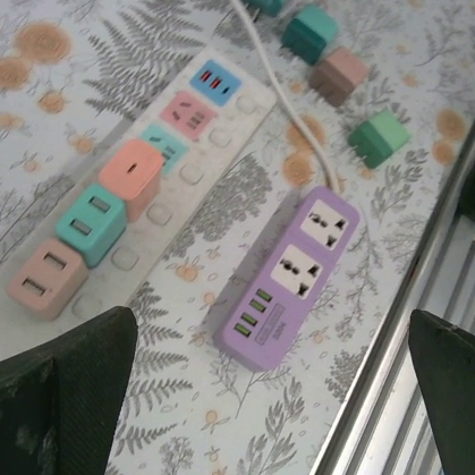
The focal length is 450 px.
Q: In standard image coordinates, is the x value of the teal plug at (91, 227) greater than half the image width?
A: no
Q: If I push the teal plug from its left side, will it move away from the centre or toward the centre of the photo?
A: toward the centre
